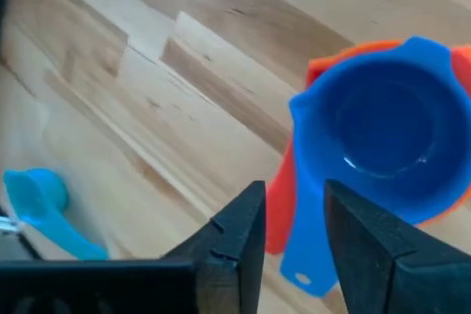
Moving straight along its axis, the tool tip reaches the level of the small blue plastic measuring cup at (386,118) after 2 in.
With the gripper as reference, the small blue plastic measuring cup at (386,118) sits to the right.
